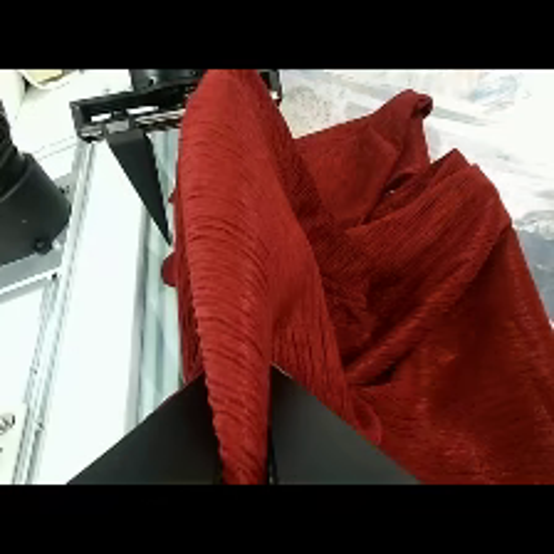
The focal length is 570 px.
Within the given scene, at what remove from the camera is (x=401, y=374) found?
392 mm

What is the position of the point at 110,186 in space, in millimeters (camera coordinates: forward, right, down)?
(704, -162, -146)

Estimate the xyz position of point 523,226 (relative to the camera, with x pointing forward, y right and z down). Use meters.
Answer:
(0.429, 0.213, -0.059)

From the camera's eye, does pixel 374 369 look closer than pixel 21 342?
Yes

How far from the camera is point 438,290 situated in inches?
15.92

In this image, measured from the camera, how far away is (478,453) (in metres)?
0.34

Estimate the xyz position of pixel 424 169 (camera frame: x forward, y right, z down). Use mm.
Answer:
(484, 157, -115)

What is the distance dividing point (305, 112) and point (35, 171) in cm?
31.4

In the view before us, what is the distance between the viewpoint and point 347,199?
0.51m

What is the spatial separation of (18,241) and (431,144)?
45.1cm

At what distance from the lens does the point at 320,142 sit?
0.58m

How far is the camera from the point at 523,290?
0.39 metres

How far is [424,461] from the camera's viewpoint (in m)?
0.35

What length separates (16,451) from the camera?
1.525 ft

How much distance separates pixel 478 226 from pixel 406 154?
0.401 ft

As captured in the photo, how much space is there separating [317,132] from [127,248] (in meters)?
0.23

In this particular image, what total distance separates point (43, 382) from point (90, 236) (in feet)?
0.65

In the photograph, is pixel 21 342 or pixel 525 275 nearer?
pixel 525 275

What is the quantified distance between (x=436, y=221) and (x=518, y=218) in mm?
65

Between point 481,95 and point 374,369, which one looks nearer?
point 374,369

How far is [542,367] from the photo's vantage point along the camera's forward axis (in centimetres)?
34.6
